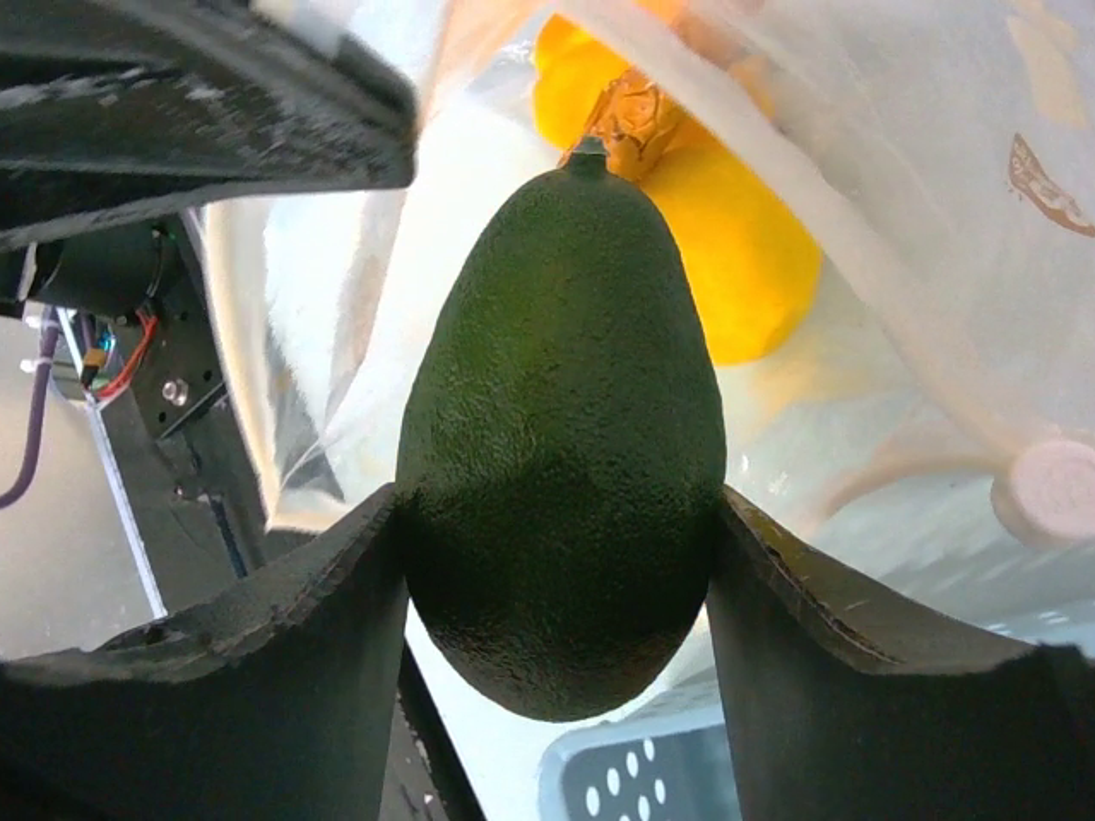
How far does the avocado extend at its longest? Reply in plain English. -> Roughly 9.7 cm.
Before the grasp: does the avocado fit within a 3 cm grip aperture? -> No
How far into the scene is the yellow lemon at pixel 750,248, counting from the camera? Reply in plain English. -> Estimated at 21.3 cm.
